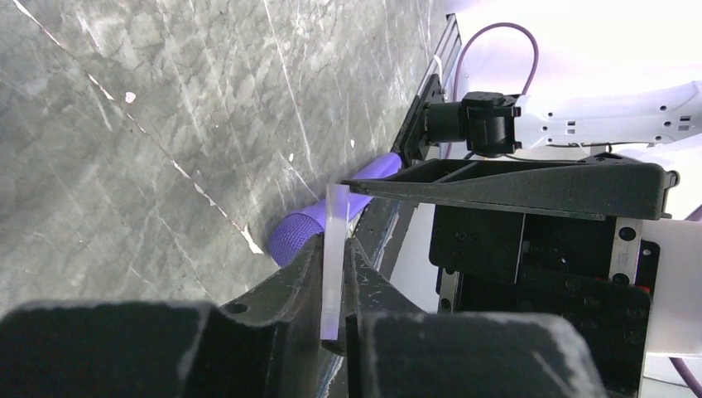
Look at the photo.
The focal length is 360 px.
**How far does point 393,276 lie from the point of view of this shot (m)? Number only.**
0.51

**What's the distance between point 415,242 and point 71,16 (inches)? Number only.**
19

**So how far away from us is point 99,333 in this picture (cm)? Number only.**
3

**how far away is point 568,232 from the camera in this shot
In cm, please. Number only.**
17

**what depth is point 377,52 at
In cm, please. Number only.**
45

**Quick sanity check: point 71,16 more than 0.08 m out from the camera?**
yep

